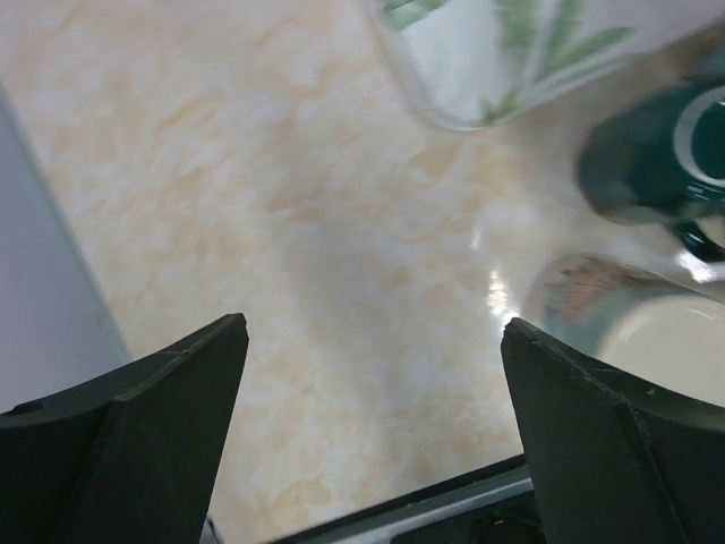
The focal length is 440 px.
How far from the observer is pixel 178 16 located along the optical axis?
36.9 cm

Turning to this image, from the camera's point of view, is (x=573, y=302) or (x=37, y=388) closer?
(x=573, y=302)

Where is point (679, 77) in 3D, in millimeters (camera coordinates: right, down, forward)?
(217, -136, 306)

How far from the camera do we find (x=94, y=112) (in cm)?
39.3

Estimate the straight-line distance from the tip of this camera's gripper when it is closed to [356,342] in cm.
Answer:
22.4

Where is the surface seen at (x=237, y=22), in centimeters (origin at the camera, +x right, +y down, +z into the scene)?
(-10.7, -20.6, 36.0)

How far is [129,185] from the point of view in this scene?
0.393 metres

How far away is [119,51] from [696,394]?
47.9 centimetres

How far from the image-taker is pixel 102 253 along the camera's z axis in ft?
1.332

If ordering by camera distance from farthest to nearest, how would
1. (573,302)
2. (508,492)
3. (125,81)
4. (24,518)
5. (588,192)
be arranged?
(125,81), (508,492), (588,192), (573,302), (24,518)

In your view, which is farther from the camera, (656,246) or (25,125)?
(25,125)

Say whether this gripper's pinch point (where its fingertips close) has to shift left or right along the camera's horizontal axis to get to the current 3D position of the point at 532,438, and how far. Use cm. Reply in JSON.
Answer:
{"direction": "right", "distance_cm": 4.4}

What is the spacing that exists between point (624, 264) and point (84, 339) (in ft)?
1.608

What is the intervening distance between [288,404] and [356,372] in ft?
0.227

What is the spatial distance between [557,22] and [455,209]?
0.149 m

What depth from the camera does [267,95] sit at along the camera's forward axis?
0.361m

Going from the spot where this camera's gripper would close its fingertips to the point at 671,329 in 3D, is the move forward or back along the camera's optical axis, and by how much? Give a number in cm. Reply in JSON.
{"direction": "forward", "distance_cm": 4.9}

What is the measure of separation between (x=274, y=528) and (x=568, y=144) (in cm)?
41.1

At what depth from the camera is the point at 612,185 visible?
0.272 m

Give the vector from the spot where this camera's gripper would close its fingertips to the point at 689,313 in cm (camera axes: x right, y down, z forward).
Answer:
(14.3, -0.1, 4.7)

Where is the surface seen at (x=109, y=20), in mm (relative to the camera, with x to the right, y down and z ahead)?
(-225, -219, 381)

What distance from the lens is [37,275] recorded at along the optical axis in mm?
420

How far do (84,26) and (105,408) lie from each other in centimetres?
44.4

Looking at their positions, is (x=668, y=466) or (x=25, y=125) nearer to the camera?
(x=668, y=466)

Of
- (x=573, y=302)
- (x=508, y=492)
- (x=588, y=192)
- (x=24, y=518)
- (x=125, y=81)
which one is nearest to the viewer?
(x=24, y=518)

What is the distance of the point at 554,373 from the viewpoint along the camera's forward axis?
0.105 m

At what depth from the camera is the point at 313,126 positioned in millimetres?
357
